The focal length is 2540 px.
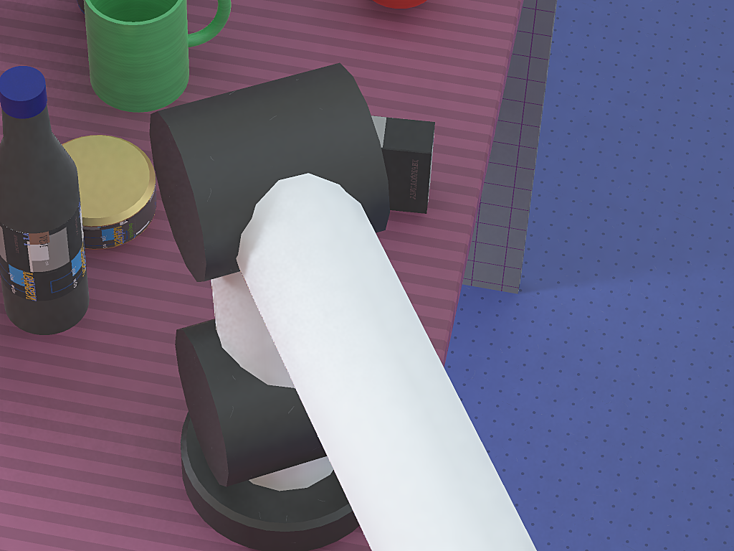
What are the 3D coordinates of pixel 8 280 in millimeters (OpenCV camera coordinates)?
(-246, 3, 1744)

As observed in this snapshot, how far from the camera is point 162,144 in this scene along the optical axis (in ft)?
4.936

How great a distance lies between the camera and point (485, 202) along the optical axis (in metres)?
2.707

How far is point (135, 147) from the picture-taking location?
184.3 centimetres

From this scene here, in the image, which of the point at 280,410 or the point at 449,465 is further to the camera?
the point at 280,410

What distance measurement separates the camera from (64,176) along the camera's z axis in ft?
5.488

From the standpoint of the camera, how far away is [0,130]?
6.209ft

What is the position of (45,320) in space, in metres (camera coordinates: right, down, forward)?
(-0.224, 0.031, 1.767)

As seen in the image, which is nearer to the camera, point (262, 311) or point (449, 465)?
point (449, 465)

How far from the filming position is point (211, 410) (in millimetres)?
1595

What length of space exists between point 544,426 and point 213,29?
0.921m

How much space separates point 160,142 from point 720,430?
4.373ft

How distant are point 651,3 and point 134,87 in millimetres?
1331

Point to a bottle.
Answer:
[38,213]

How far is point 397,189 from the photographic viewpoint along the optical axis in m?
1.838

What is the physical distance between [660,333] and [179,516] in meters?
1.191

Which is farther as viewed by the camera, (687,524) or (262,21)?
(687,524)

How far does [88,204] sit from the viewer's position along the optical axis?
1.808 m
